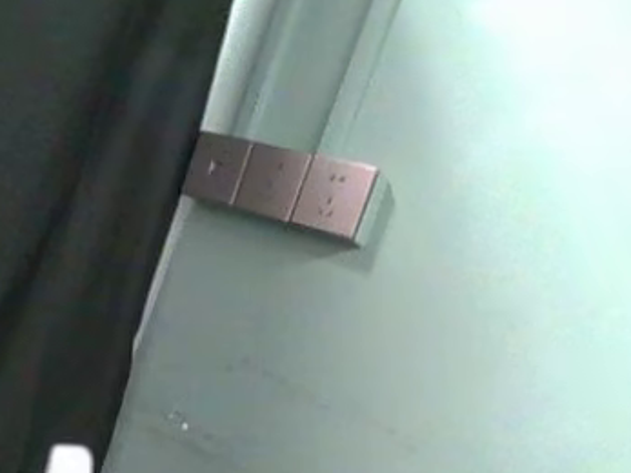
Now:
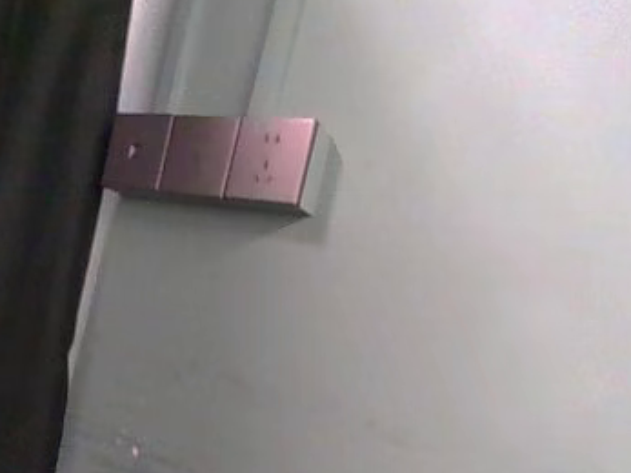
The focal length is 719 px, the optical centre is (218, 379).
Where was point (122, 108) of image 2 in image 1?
[206, 126]
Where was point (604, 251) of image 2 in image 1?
[604, 317]
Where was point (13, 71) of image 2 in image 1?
[117, 88]
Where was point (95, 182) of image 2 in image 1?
[176, 189]
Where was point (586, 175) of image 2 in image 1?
[598, 251]
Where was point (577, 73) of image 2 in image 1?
[603, 163]
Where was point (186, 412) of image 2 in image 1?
[233, 399]
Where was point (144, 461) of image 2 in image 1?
[192, 435]
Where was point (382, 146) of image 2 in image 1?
[431, 197]
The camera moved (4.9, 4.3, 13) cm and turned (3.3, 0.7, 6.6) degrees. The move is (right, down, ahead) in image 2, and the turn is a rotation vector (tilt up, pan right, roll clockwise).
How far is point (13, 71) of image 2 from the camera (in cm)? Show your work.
Same point in image 1: (117, 88)
Lens distortion: small
Corrected for the turn = (117, 88) rotated by (-3.3, -0.7, -6.6) degrees = (80, 148)
Parallax in y = 148 − 71 = 77 px
Pixels from centre = 148 − 379 = -231 px
Depth = (focal length × move down − pixels from centre × move ahead) ÷ parallax = (719 × 4.3 − (-231) × 13) ÷ 77 = (3091.7 − (-3003)) ÷ 77 = 6094.7 ÷ 77 = 79.2 cm
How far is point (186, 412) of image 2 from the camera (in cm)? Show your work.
Same point in image 1: (233, 399)
Lens distortion: small
Corrected for the turn = (233, 399) rotated by (-3.3, -0.7, -6.6) degrees = (229, 439)
Parallax in x = 229 − 186 = 43 px
Pixels from centre = 229 − 218 = 11 px
Depth = (focal length × move right − pixels from centre × move ahead) ÷ parallax = (719 × 4.9 − 11 × 13) ÷ 43 = (3523.1 − 143) ÷ 43 = 3380.1 ÷ 43 = 78.6 cm
